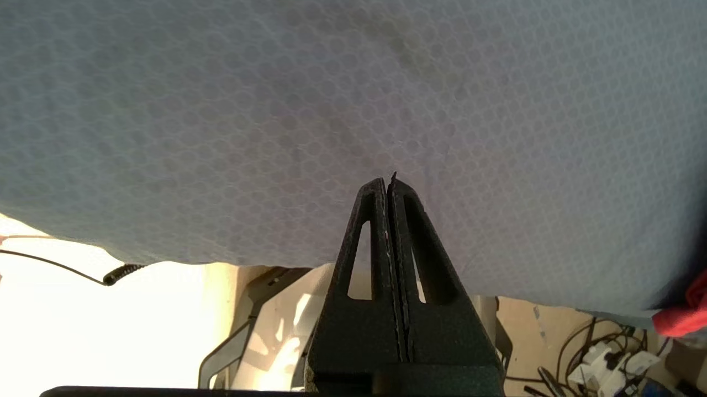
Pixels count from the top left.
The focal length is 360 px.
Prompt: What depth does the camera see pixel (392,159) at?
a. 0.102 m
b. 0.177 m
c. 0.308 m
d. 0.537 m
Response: b

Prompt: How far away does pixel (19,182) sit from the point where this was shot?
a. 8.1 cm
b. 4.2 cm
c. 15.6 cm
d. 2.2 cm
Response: c

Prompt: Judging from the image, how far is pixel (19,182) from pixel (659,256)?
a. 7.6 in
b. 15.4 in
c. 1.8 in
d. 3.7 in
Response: b

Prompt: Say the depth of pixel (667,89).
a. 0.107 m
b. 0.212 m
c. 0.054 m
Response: b

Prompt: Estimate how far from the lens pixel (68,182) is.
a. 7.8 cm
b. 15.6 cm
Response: b

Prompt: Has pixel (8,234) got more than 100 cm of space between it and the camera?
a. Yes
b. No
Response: b

